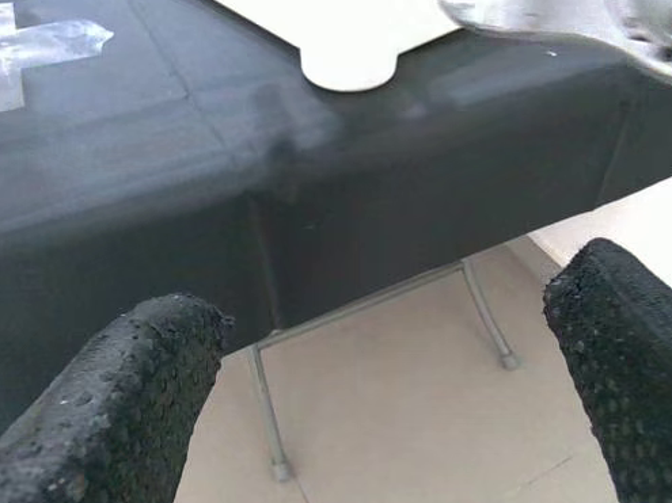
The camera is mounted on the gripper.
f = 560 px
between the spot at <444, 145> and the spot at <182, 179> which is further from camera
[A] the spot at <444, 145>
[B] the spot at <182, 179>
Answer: A
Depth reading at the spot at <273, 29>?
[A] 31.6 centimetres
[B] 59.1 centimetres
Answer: A
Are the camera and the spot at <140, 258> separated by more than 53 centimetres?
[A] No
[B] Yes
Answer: A
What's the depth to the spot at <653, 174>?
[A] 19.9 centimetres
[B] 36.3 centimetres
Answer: B
